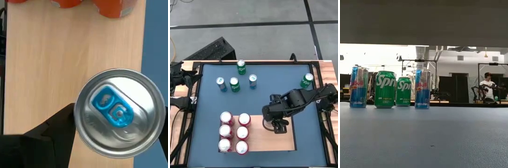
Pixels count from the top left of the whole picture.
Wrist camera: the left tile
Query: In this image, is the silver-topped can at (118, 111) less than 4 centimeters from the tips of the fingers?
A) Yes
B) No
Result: A)
